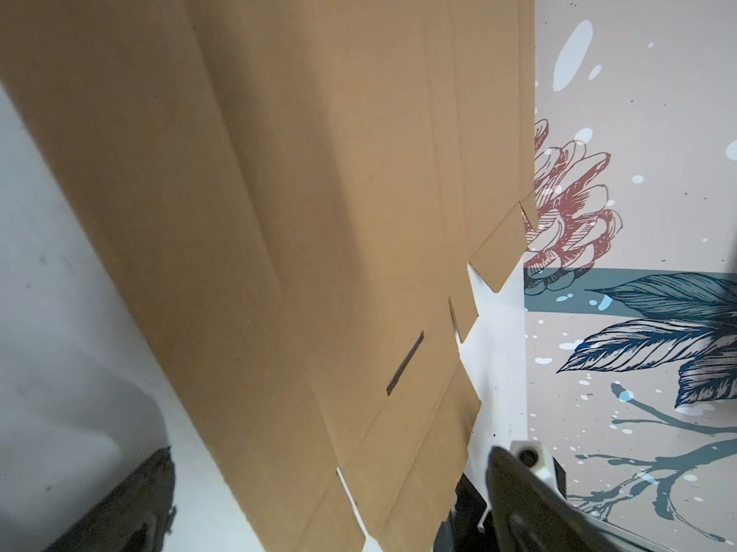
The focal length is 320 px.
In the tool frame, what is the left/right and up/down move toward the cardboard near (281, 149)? left by 18 millimeters, then up by 74 millimeters
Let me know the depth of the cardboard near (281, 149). 120 millimeters
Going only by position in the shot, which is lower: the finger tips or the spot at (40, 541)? the spot at (40, 541)
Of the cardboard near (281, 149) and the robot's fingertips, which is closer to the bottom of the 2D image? the robot's fingertips
